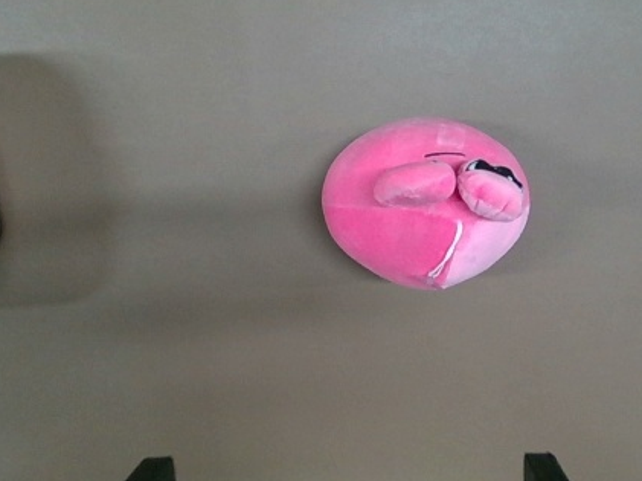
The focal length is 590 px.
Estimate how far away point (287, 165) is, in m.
0.603
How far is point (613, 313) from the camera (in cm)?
65.0
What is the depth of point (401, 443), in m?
0.685
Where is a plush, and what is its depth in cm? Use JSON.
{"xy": [424, 196], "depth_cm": 42.5}
